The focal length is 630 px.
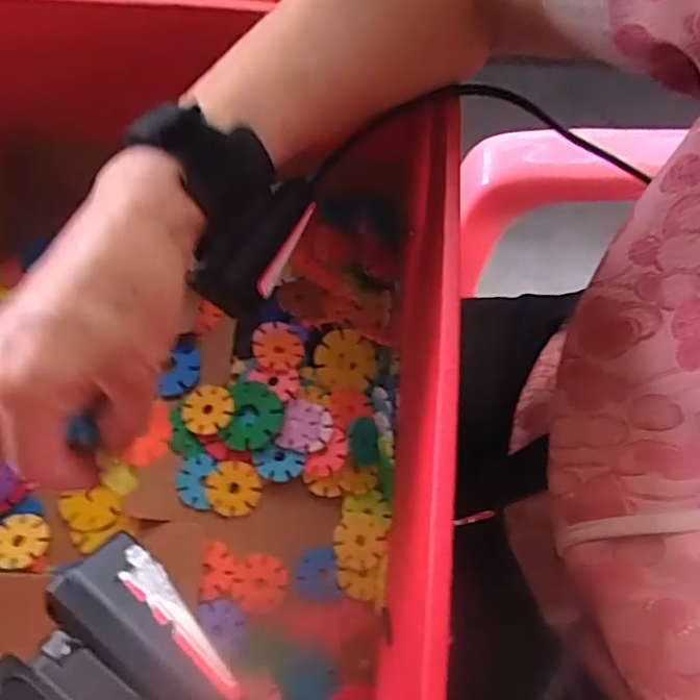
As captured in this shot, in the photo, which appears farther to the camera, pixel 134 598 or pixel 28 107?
pixel 28 107

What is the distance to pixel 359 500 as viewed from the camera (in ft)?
1.262

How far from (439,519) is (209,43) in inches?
11.37

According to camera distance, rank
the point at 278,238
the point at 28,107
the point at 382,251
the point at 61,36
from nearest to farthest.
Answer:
the point at 278,238
the point at 61,36
the point at 28,107
the point at 382,251

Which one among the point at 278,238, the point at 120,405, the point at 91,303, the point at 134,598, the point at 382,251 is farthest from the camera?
the point at 382,251

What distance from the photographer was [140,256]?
233mm

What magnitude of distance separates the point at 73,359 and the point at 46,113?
235 mm

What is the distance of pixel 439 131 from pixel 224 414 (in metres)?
0.204

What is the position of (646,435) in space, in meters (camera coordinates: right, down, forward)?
(0.132, 0.038, 0.279)

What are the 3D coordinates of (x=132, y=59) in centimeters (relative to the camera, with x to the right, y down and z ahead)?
(-12.4, -16.6, 35.9)

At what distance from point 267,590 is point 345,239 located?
240 millimetres

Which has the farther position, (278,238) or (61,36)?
(61,36)

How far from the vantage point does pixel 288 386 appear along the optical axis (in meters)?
0.394

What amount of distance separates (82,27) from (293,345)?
213 mm

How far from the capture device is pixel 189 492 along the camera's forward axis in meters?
0.370

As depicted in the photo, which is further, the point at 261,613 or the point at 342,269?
the point at 342,269

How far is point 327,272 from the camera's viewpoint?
17.24 inches

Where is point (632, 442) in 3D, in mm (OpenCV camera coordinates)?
(127, 41, 282)

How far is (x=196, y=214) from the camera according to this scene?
242 mm

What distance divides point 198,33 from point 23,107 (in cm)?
12.3

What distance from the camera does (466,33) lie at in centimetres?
29.3

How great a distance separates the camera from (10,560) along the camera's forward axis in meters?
0.359

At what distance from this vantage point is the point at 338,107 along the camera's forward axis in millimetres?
282
